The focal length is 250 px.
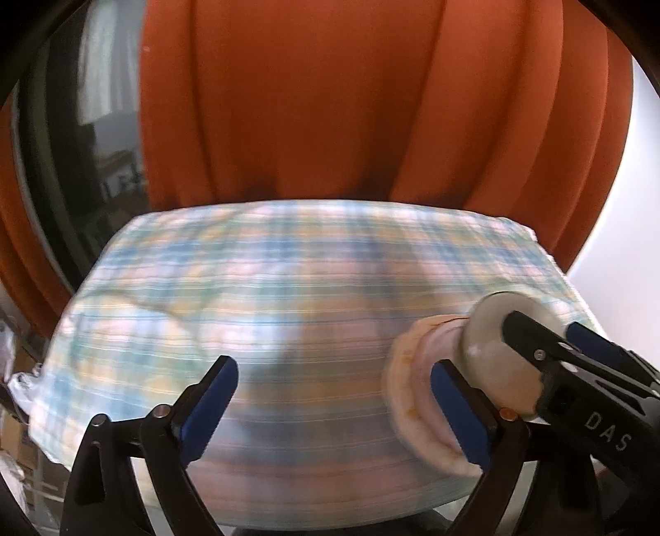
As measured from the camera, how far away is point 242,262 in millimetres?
399

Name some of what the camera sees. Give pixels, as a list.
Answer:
- dark window [62, 165]

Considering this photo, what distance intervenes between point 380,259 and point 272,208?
0.264 m

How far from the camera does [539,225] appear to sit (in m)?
0.587

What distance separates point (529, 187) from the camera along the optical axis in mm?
530

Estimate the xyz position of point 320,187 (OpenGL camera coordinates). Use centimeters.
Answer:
(-2.8, 22.9, -55.1)

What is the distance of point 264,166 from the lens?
19.47 inches

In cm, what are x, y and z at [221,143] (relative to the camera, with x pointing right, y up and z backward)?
(-22.8, 29.7, -42.6)

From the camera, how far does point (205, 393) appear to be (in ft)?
0.267

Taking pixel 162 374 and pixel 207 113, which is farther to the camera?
pixel 207 113

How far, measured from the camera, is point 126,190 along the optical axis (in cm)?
160.3

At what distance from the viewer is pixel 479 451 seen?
6.2cm

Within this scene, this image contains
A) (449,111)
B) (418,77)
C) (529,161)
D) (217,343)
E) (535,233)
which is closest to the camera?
(217,343)

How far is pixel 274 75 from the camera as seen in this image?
339 millimetres

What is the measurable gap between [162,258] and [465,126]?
68.9cm

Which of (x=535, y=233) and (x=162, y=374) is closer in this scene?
(x=162, y=374)

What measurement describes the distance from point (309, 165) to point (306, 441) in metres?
0.510

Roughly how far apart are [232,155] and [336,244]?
297 mm
